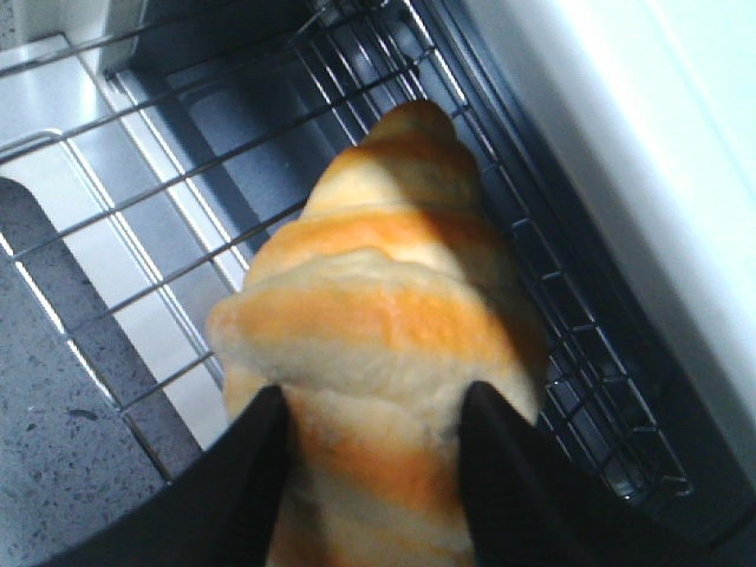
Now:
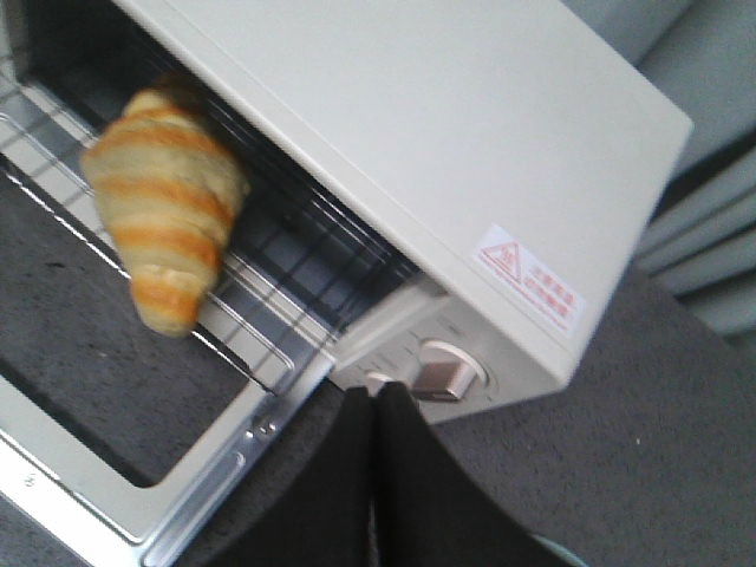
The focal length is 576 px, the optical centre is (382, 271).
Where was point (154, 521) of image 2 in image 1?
out of view
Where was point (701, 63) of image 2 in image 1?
out of view
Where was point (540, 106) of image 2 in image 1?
out of view
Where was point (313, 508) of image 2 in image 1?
on the gripper
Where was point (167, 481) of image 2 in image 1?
out of view
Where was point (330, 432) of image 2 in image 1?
on the gripper
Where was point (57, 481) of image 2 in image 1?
out of view
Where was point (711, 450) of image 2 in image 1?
out of view
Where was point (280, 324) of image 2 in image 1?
out of view
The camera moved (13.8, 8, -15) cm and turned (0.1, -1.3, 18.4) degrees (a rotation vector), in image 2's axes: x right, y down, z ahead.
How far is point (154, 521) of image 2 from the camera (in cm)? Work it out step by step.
Match in image 1: out of view, so can't triangulate
Estimated depth ~ 30.9 cm
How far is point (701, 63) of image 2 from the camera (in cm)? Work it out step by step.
Match in image 1: out of view, so can't triangulate
Estimated depth ~ 43.3 cm
